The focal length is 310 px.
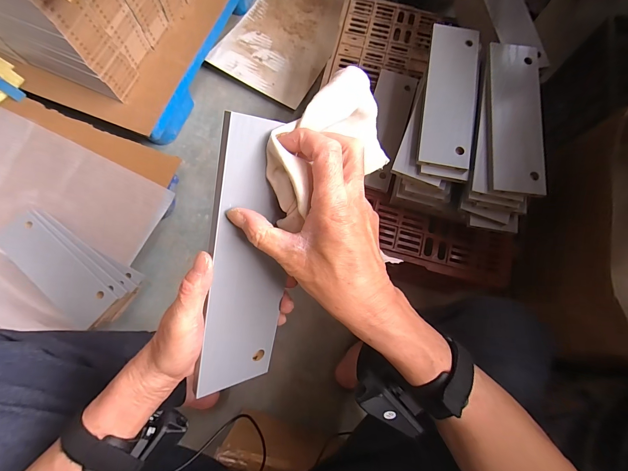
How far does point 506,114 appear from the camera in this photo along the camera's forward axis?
509 millimetres

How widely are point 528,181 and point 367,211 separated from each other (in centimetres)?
36.5

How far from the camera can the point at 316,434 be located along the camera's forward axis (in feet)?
2.338

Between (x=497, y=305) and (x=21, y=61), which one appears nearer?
(x=497, y=305)

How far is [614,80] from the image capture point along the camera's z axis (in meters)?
0.643

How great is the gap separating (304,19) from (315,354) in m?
0.967

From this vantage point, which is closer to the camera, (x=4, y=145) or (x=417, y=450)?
(x=417, y=450)

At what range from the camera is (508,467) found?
24.2 centimetres

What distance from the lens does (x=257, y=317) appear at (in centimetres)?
32.7

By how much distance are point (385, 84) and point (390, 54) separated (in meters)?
0.094

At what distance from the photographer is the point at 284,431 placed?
2.338 ft

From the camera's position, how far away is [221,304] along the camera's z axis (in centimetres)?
28.8

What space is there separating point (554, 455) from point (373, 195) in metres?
0.458

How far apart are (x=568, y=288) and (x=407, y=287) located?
343 mm

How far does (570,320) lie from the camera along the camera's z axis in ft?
1.784

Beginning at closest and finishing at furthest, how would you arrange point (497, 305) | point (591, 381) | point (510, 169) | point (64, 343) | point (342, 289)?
point (342, 289), point (497, 305), point (64, 343), point (510, 169), point (591, 381)

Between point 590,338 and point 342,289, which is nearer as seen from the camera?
point 342,289

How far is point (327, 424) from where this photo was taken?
2.348ft

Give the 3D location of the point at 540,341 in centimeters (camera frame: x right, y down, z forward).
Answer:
(24.0, 11.2, 33.2)

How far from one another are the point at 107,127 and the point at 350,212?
2.504ft

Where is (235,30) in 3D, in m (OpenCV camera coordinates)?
(-0.230, -0.603, 0.927)

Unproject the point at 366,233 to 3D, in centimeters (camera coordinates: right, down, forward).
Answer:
(4.0, -0.2, 24.1)

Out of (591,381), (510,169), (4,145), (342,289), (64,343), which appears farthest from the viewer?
(4,145)
